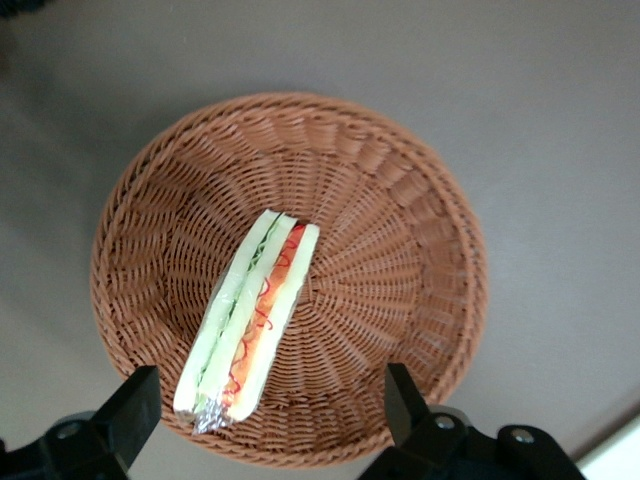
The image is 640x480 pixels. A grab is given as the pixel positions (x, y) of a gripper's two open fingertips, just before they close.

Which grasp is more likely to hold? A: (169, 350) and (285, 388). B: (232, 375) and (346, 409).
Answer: A

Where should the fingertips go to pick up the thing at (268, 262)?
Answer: [[195, 294], [299, 336]]

